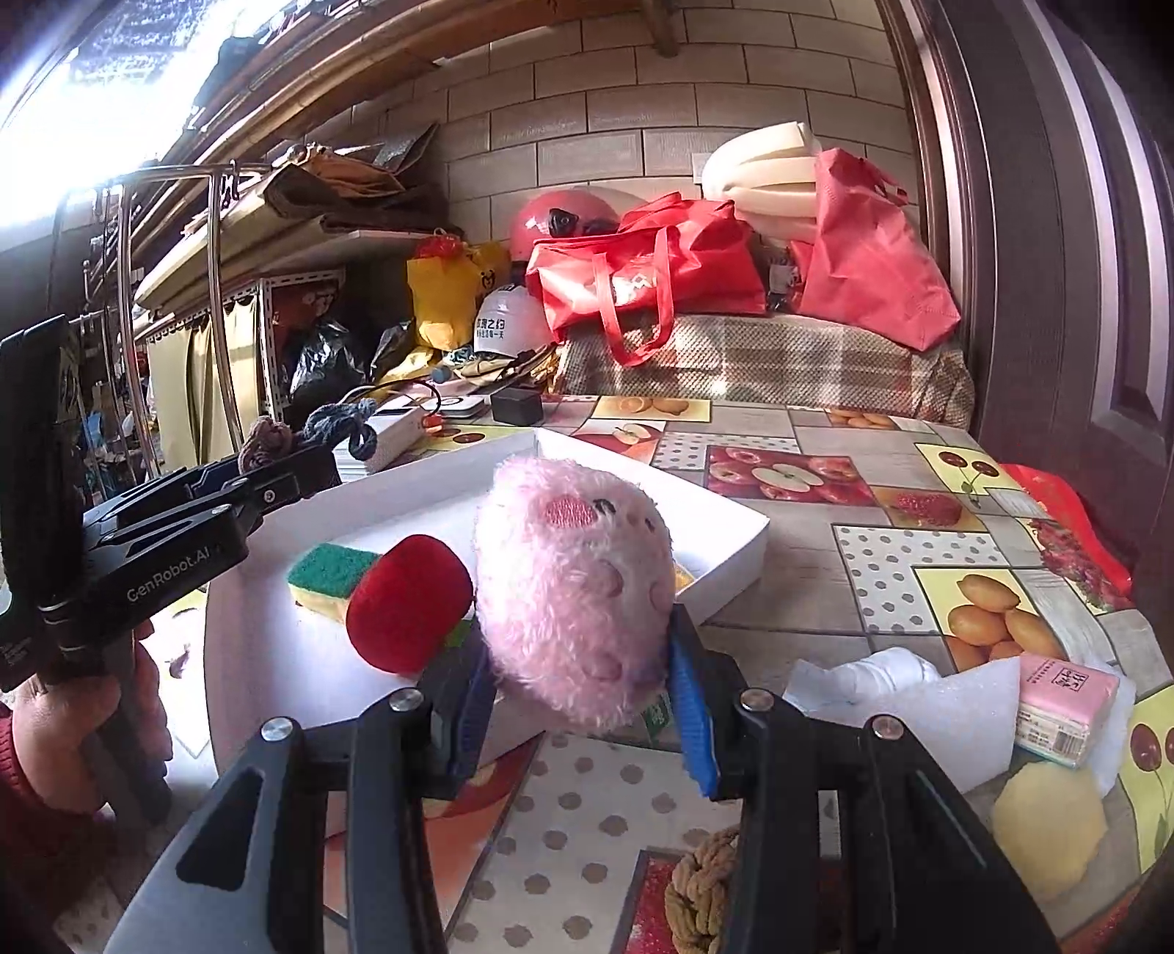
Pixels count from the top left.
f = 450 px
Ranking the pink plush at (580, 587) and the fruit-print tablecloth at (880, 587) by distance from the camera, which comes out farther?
the fruit-print tablecloth
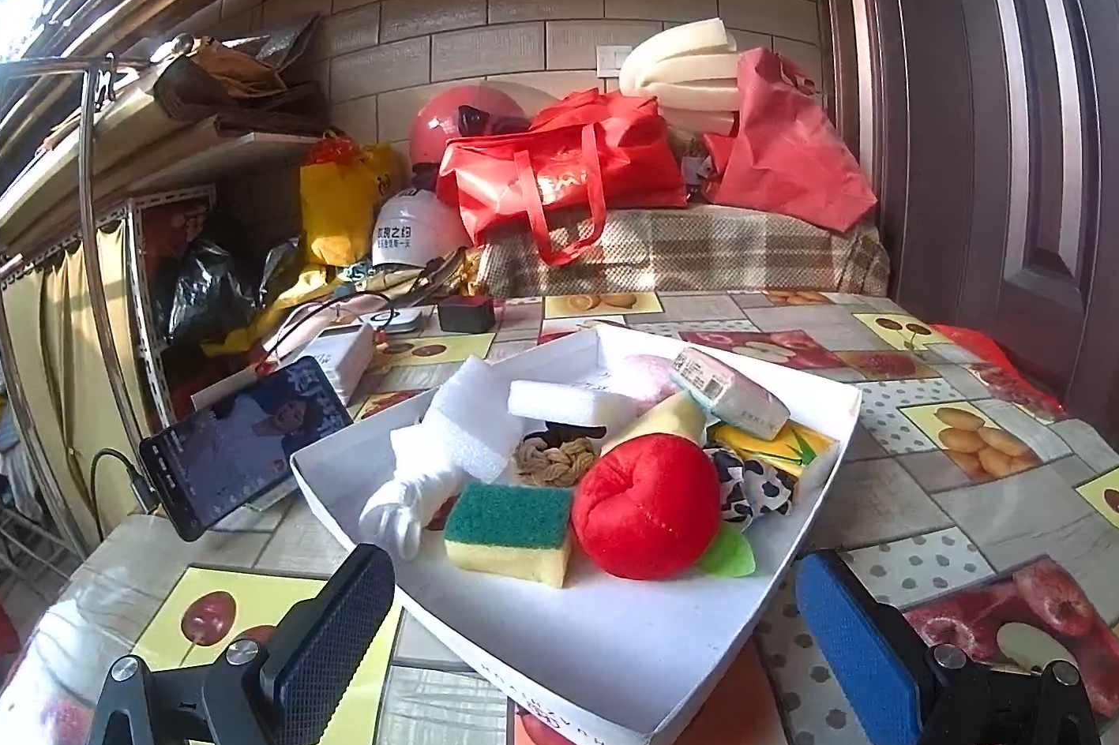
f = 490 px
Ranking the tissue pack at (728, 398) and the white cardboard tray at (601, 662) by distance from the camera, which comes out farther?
the tissue pack
